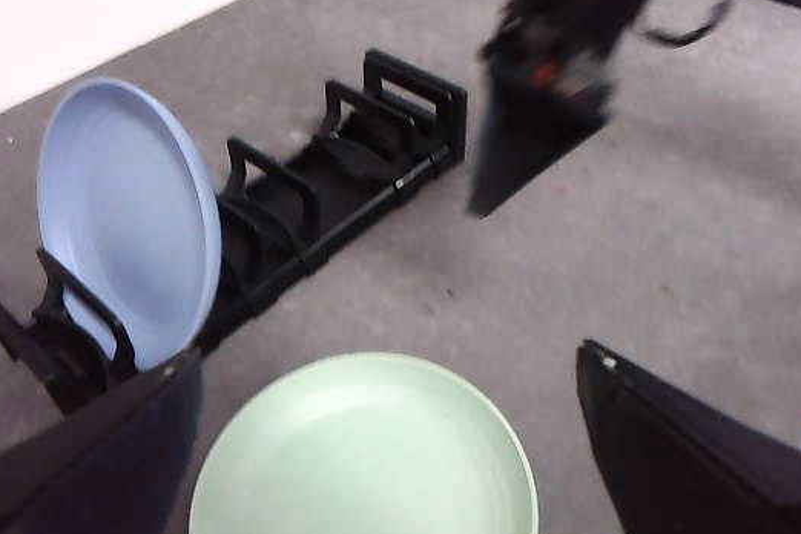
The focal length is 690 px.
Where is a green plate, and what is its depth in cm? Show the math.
Pixel: (365, 477)
Opposite edges: (200, 473), (531, 473)
Apparent span = 531 − 200 = 331 px
Physical span ≈ 19.9 cm
Distance = focal length × physical span / apparent span = 690 × 19.9 / 331 = 41.5 cm
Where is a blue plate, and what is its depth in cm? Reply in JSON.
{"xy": [129, 218], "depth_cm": 49.7}
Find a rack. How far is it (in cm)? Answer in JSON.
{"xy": [257, 226], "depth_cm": 50.4}
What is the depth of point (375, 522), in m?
0.417
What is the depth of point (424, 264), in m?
0.568
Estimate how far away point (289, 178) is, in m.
0.541
